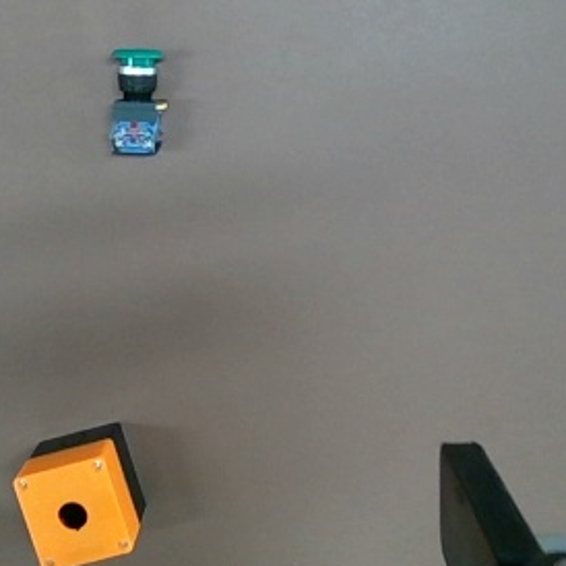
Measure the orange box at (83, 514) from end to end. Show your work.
Physical span ≈ 9.6 cm
Endpoints: (64, 435), (95, 560)
Apparent span = √((95 - 64)² + (560 - 435)²) = 129 px
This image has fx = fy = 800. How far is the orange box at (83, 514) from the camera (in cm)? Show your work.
Distance from the camera = focal length · physical span / apparent span = 800 · 9.6 / 129 = 59.5 cm
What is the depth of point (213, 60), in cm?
61.6
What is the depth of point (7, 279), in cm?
64.1
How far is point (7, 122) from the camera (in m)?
0.626
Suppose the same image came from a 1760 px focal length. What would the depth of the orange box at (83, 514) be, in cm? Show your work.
Distance from the camera = focal length · physical span / apparent span = 1760 · 9.6 / 129 = 131.0 cm
